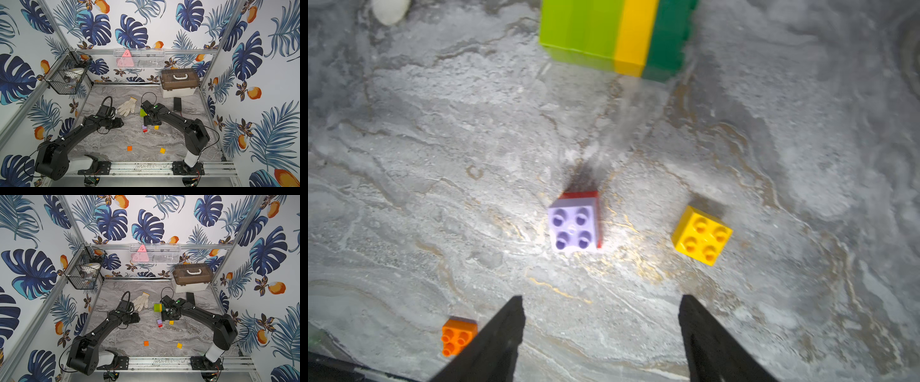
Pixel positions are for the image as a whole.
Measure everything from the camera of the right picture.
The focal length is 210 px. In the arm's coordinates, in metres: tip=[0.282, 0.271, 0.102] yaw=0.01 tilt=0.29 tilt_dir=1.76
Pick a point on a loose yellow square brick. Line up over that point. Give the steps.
Loose yellow square brick: at (702, 235)
Going straight down, the gripper lands at: (611, 227)
Offset right in the image: about 0.069 m
Offset up in the image: about 0.004 m
Image right, in the arm's axes = (cos(yaw), sin(yaw)) = (cos(0.01), sin(0.01)) = (1.000, 0.010)
Image up, in the arm's axes = (-sin(yaw), cos(yaw)) = (-0.010, 1.000)
Move = offset right * image right + offset up * image up = 0.069 * (1.000, 0.010) + 0.004 * (-0.010, 1.000) = (0.069, 0.005) m
Goal = tip + move = (0.282, 0.271) + (0.069, 0.005) = (0.351, 0.276) m
Distance to move = sqrt(0.069^2 + 0.005^2) = 0.069 m
Lined up already (within 0.02 m)? 0.069 >= 0.02, so no
